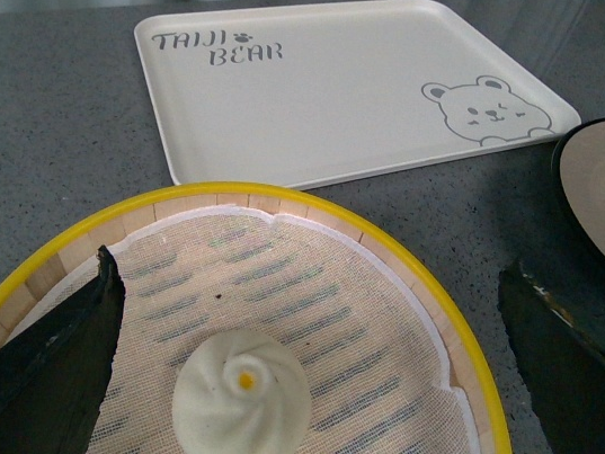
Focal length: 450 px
If the plate @ <590, 154> moves right, does it get farther from the gripper? Answer: yes
Left or right: which way does the plate @ <590, 154> travel to reach the tray @ <297, 96> in this shot? Answer: left
Say the robot moves its gripper 0.4 meters forward in the direction it's pointing. Would the fingertips end up short of where they'd be level with the plate @ <590, 154>? Answer: no
If the gripper were moved 0.72 meters forward, would its fingertips pass beyond the tray @ <297, 96>? Answer: yes
